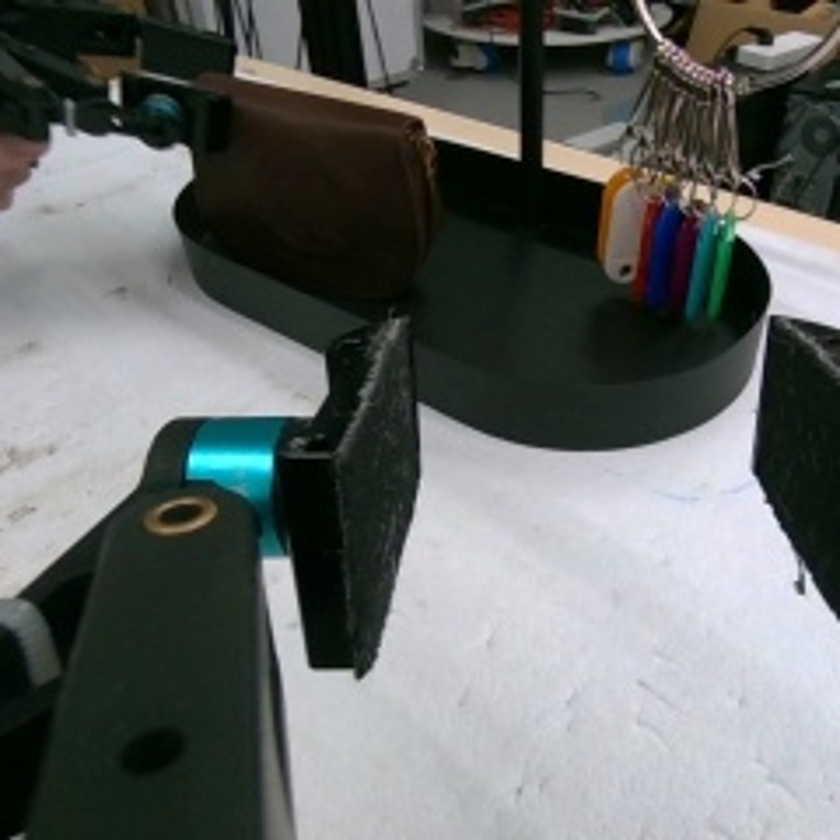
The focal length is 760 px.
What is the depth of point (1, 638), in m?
0.07
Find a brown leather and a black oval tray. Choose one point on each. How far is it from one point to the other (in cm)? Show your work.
Brown leather: pixel (320, 201), depth ≈ 32.0 cm
Black oval tray: pixel (593, 386), depth ≈ 25.2 cm
Gap in the image plane ≈ 13.6 cm
Depth gap = 32.0 - 25.2 = 6.8 cm
Straight-line distance = √(gap in the image plane² + depth gap²) = √(13.6² + 6.8²) = 15.2 cm
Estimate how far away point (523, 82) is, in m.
0.35
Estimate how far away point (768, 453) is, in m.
0.12
